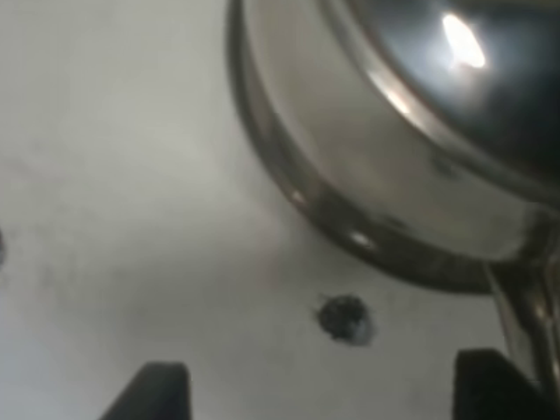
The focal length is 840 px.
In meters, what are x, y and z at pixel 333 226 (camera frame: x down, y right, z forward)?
(0.003, 0.010, 0.157)

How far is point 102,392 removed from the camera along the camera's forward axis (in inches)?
6.22

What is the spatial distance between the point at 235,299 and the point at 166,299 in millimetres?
13

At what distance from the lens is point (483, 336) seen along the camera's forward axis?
0.521 feet

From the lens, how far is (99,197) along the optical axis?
15.9 centimetres

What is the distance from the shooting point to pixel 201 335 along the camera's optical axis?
0.158 m

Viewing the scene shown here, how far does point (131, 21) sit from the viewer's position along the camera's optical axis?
16.1cm

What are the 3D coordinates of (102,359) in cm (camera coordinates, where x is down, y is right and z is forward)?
(2.8, -3.3, 15.8)

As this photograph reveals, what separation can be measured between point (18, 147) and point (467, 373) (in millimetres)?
94

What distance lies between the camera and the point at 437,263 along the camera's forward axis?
156 mm

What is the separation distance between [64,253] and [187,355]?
0.098 ft

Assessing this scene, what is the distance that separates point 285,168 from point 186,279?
0.028 meters

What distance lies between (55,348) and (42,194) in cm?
2.9

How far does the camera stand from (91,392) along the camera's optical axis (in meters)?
0.158

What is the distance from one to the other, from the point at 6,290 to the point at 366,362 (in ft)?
0.225

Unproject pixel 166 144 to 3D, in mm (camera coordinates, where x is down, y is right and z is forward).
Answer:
(-13, -22, 160)

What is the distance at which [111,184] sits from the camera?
159 millimetres

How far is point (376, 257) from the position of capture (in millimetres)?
157
